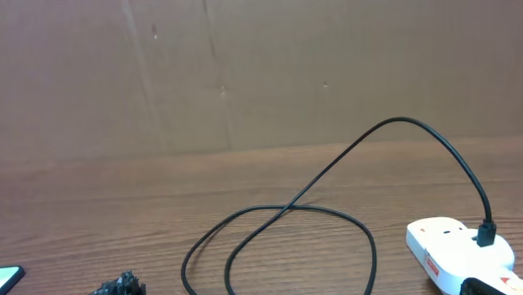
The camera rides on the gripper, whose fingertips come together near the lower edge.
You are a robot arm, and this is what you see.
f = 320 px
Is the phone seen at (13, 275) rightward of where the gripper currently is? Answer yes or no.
no

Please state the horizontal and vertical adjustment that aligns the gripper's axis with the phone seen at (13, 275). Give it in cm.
left: 33.2cm, down: 18.1cm

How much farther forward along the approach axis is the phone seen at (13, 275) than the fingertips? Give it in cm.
around 20.6cm

